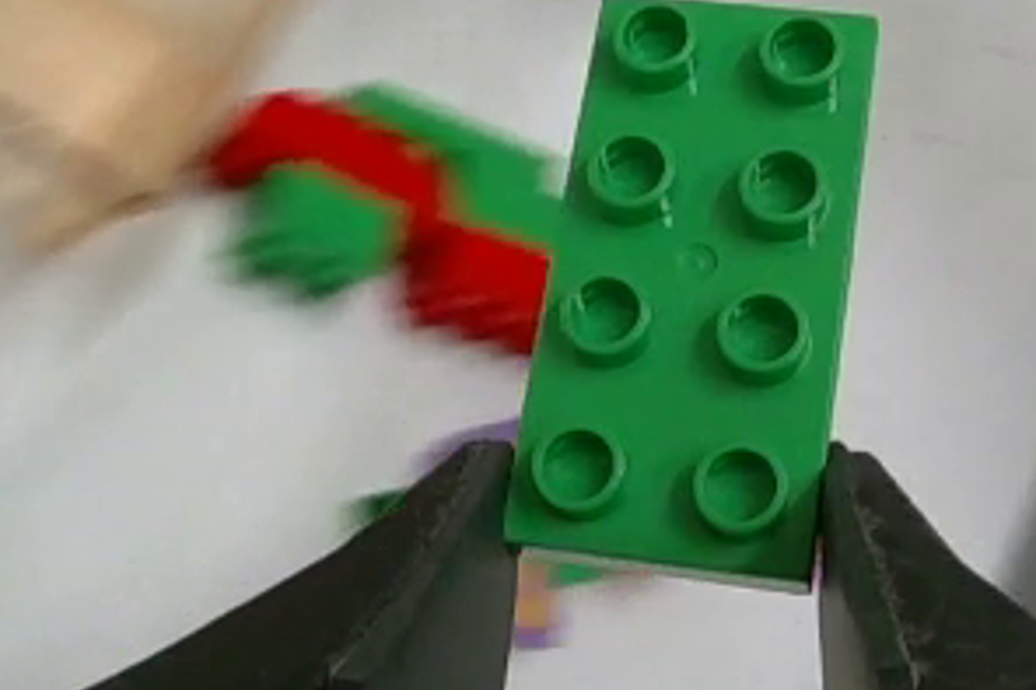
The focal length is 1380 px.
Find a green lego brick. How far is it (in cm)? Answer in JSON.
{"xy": [691, 337], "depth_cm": 14.2}
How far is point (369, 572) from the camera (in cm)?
10.5
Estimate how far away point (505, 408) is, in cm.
41.1
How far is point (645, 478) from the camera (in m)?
0.14
